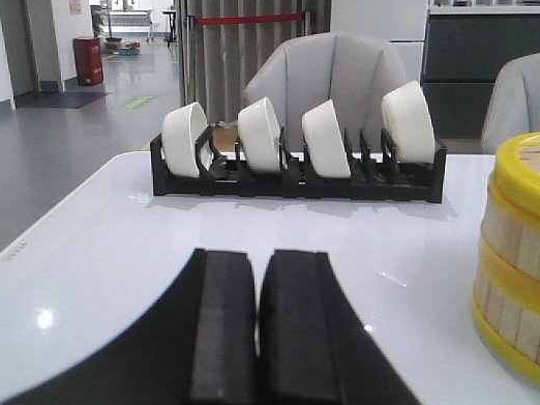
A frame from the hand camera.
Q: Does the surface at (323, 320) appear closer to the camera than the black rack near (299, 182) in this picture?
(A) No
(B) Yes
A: B
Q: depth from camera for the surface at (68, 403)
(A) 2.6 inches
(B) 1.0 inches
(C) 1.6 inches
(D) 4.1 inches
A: A
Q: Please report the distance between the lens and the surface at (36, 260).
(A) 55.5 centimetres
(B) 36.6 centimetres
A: A
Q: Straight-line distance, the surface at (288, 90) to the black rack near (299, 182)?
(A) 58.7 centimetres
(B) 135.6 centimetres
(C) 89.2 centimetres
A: C
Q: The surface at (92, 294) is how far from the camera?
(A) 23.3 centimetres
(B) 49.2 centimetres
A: B
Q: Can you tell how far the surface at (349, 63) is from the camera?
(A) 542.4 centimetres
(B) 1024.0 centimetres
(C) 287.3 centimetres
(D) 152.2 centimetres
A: D
